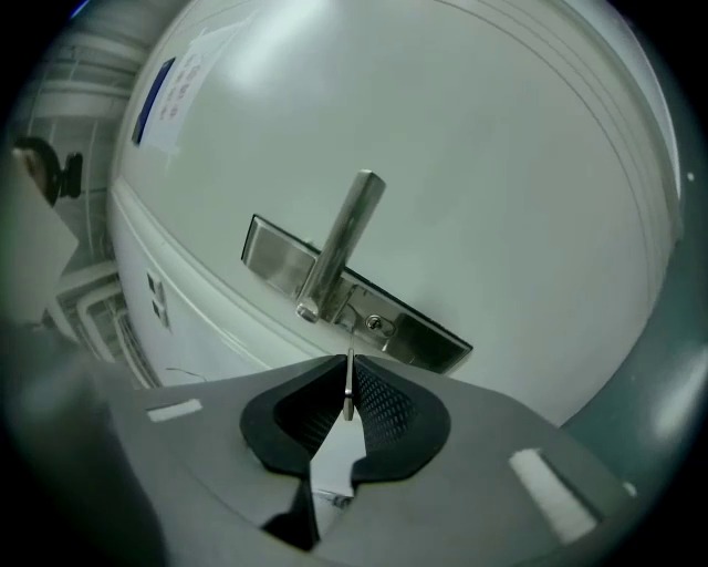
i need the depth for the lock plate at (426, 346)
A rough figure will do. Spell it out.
Eighteen centimetres
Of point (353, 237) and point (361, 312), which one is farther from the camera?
Point (361, 312)
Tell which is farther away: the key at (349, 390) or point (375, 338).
Point (375, 338)
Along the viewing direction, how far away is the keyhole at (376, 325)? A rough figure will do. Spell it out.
Eighteen centimetres
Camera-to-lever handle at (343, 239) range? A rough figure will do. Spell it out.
Eleven centimetres
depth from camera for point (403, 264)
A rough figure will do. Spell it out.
Seventeen centimetres
